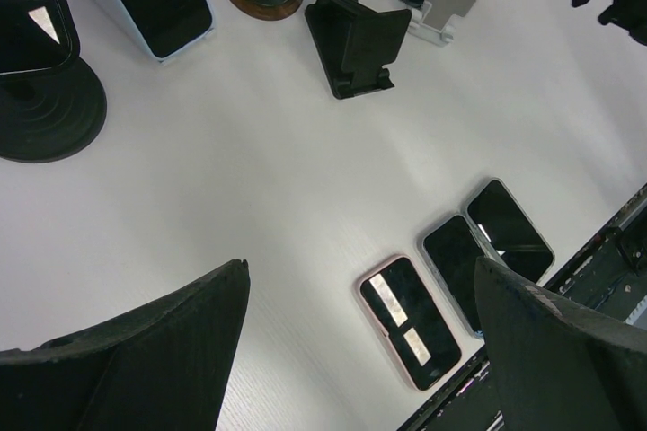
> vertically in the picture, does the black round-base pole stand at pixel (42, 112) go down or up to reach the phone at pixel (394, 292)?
down
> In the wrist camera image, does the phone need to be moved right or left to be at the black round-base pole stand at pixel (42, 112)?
left
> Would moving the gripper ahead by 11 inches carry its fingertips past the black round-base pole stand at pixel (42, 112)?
yes
